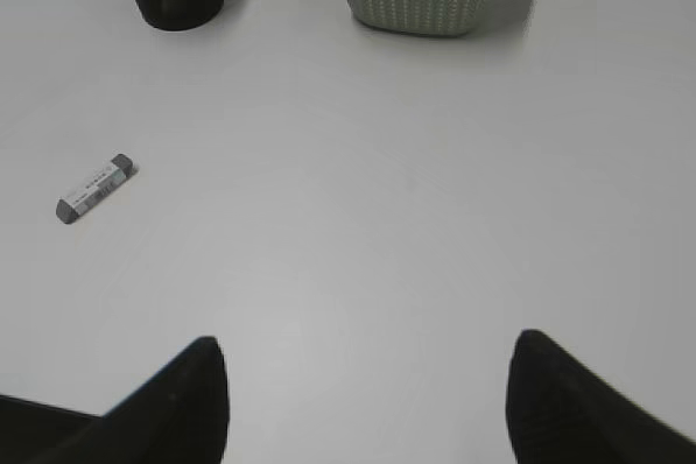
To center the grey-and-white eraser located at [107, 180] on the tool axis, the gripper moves 18.6 centimetres to the left and 4.9 centimetres down.
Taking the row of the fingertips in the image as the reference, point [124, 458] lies below it.
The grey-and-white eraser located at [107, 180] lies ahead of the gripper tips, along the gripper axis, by 31.5 centimetres.
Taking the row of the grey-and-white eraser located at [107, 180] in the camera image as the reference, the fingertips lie below it.
